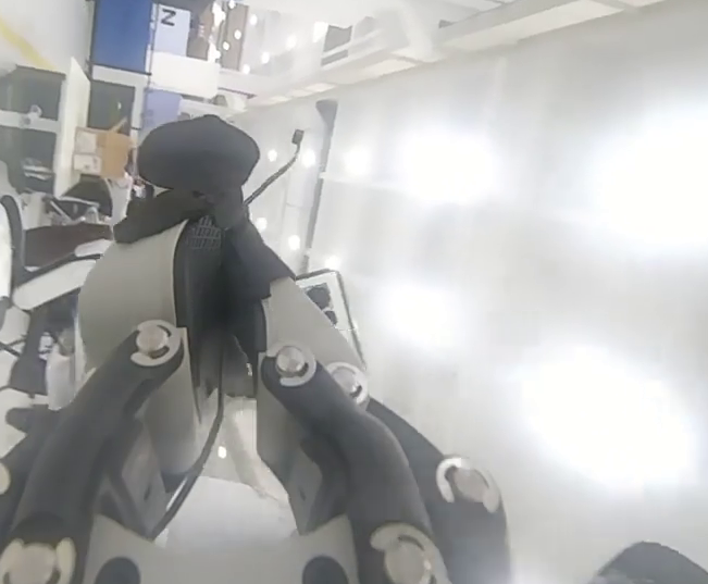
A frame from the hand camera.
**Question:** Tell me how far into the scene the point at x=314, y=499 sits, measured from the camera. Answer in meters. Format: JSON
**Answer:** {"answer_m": 0.09}

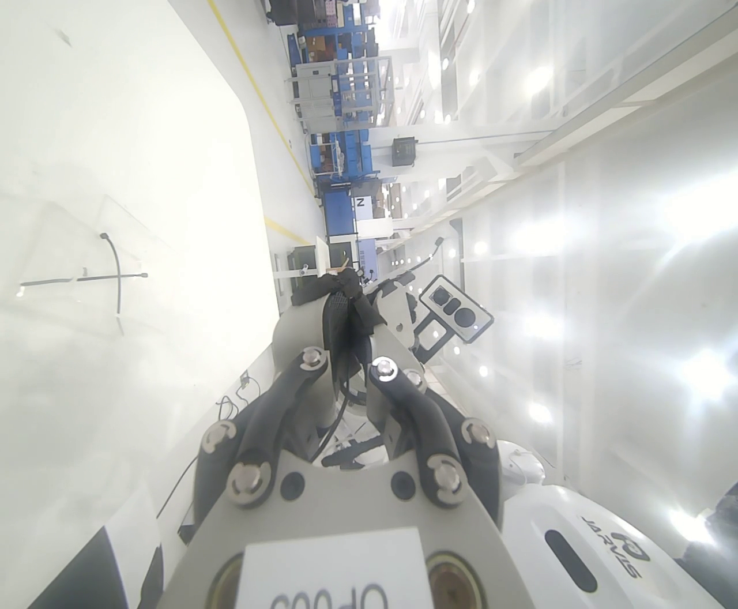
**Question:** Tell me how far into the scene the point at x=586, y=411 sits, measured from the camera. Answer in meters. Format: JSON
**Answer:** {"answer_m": 4.03}

